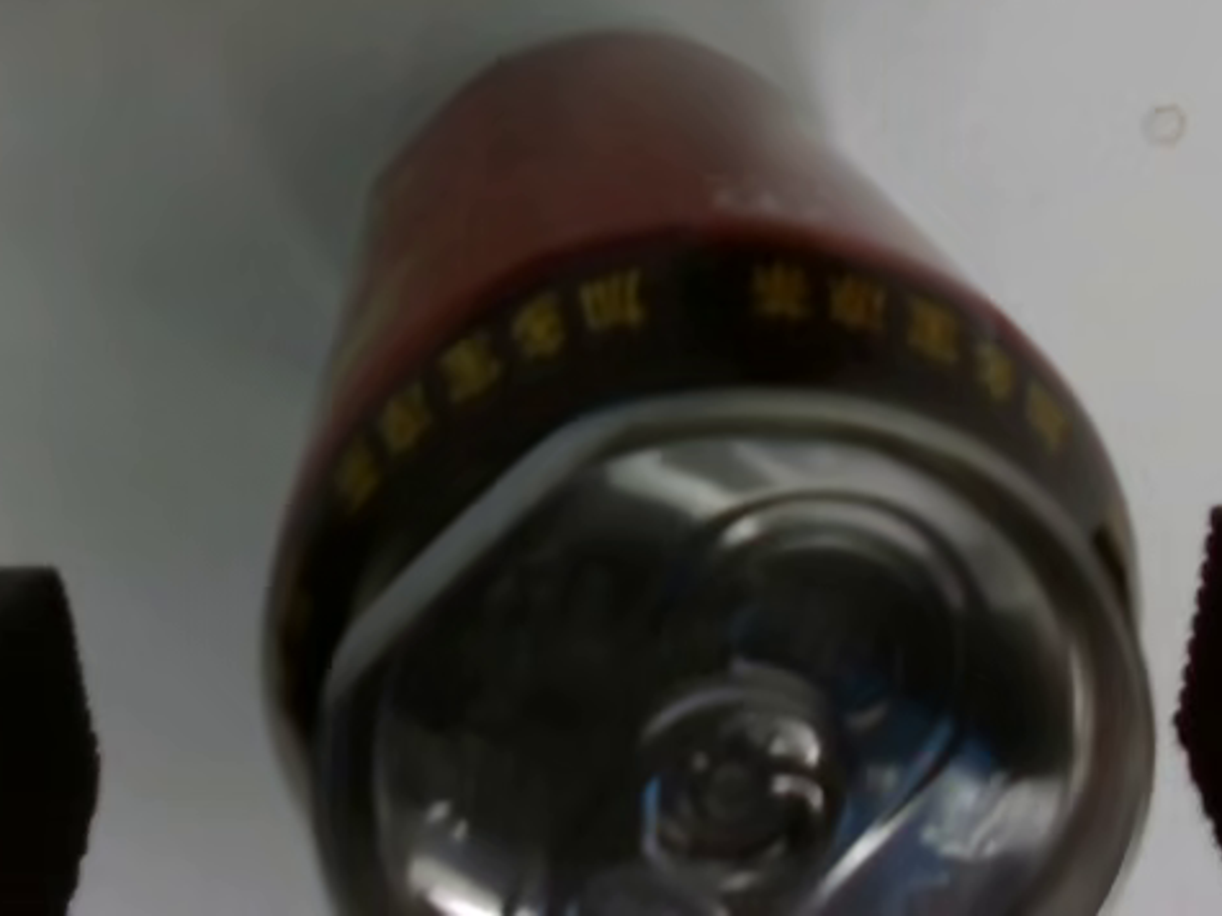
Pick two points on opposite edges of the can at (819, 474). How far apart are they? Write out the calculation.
Real size ≈ 5.6 cm
Edge pixels: (302, 474), (1112, 474)
Size in the image = 1112 − 302 = 810 px
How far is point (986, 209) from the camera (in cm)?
20.1
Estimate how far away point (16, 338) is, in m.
0.206
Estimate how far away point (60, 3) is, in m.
0.192
